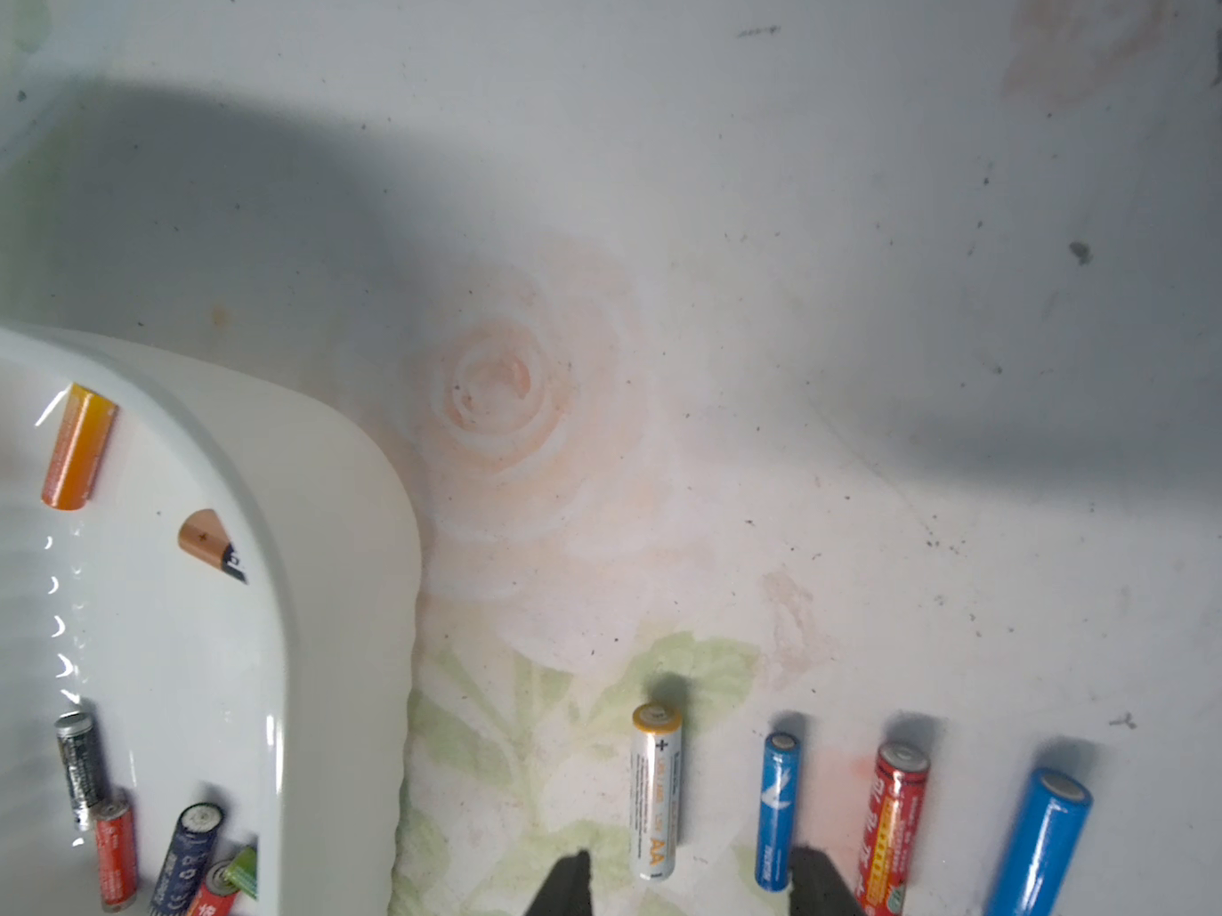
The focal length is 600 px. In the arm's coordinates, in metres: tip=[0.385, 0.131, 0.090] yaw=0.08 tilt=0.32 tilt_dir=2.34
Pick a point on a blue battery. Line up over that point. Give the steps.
Blue battery: at (1056, 803)
Where the gripper would land: (733, 658)
Offset right in the picture ≈ 0.082 m
Offset up in the picture ≈ -0.024 m
Picture right, in the arm's axes = (cos(yaw), sin(yaw)) = (cos(0.08), sin(0.08)) = (0.997, 0.080)
Picture up, in the arm's axes = (-sin(yaw), cos(yaw)) = (-0.080, 0.997)
Move = offset right × picture right + offset up × picture up = 0.082 × (0.997, 0.080) + (-0.024) × (-0.080, 0.997) = (0.084, -0.017) m
New position = tip + move = (0.385, 0.131) + (0.084, -0.017) = (0.469, 0.114) m
Length of the move = √(0.084² + (-0.017)²) = 0.086 m
Lined up before moving (within 0.02 m)? 0.086 ≥ 0.02, so no
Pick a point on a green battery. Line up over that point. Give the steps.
Green battery: at (243, 870)
Where the gripper would land: (733, 658)
Offset right in the picture ≈ -0.175 m
Offset up in the picture ≈ -0.088 m
Picture right, in the arm's axes = (cos(yaw), sin(yaw)) = (cos(0.08), sin(0.08)) = (0.997, 0.080)
Picture up, in the arm's axes = (-sin(yaw), cos(yaw)) = (-0.080, 0.997)
Move = offset right × picture right + offset up × picture up = -0.175 × (0.997, 0.080) + (-0.088) × (-0.080, 0.997) = (-0.167, -0.102) m
New position = tip + move = (0.385, 0.131) + (-0.167, -0.102) = (0.218, 0.029) m
Length of the move = √((-0.167)² + (-0.102)²) = 0.196 m
Lined up before moving (within 0.02 m)? 0.196 ≥ 0.02, so no
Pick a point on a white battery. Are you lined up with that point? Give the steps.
White battery: at (659, 733)
Where the gripper would land: (733, 658)
Offset right in the picture ≈ -0.019 m
Offset up in the picture ≈ -0.018 m
Picture right, in the arm's axes = (cos(yaw), sin(yaw)) = (cos(0.08), sin(0.08)) = (0.997, 0.080)
Picture up, in the arm's axes = (-sin(yaw), cos(yaw)) = (-0.080, 0.997)
Move = offset right × picture right + offset up × picture up = -0.019 × (0.997, 0.080) + (-0.018) × (-0.080, 0.997) = (-0.018, -0.019) m
New position = tip + move = (0.385, 0.131) + (-0.018, -0.019) = (0.367, 0.112) m
Length of the move = √((-0.018)² + (-0.019)²) = 0.026 m
Lined up (within 0.02 m)? 0.026 ≥ 0.02, so no
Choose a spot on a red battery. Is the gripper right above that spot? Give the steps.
Red battery: at (118, 855)
Where the gripper would land: (733, 658)
Offset right in the picture ≈ -0.235 m
Offset up in the picture ≈ -0.094 m
Picture right, in the arm's axes = (cos(yaw), sin(yaw)) = (cos(0.08), sin(0.08)) = (0.997, 0.080)
Picture up, in the arm's axes = (-sin(yaw), cos(yaw)) = (-0.080, 0.997)
Move = offset right × picture right + offset up × picture up = -0.235 × (0.997, 0.080) + (-0.094) × (-0.080, 0.997) = (-0.227, -0.113) m
New position = tip + move = (0.385, 0.131) + (-0.227, -0.113) = (0.158, 0.018) m
Length of the move = √((-0.227)² + (-0.113)²) = 0.254 m
Lined up (within 0.02 m)? 0.254 ≥ 0.02, so no
